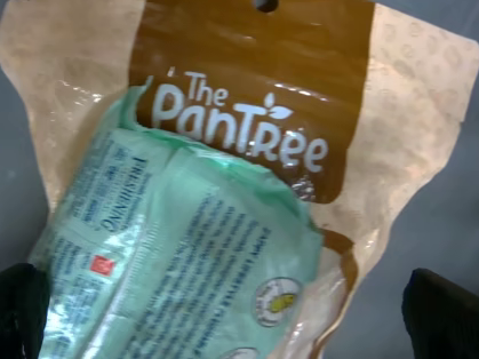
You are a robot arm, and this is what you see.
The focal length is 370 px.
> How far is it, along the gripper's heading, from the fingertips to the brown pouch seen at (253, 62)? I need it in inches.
about 1.6 in
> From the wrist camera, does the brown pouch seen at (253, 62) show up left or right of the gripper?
right
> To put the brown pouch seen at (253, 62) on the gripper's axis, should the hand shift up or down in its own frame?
up
